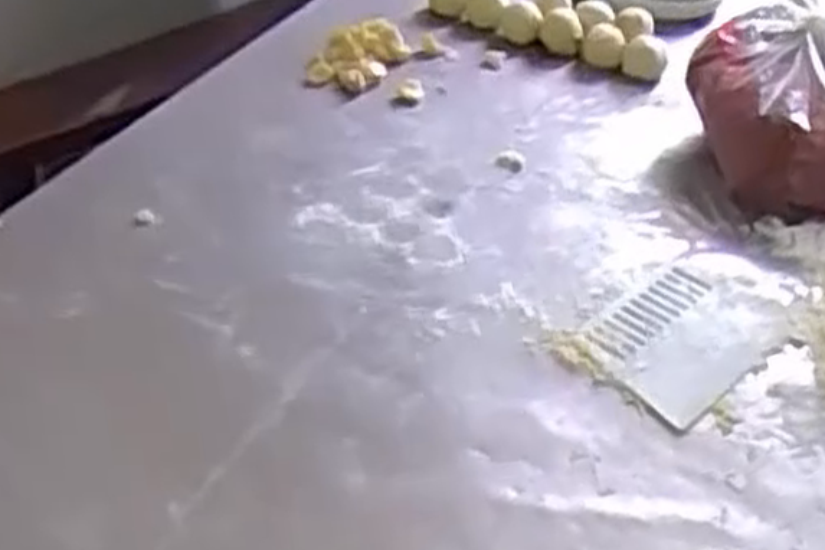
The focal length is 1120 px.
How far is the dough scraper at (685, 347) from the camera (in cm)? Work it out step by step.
Opposite edges: (652, 414), (778, 298)
Physical size ≈ 12.3 cm
Apparent size = √((778 - 652)² + (414 - 298)²) = 171 px
Distance from the camera = focal length · physical size / apparent size = 1120 · 12.3 / 171 = 80.6 cm
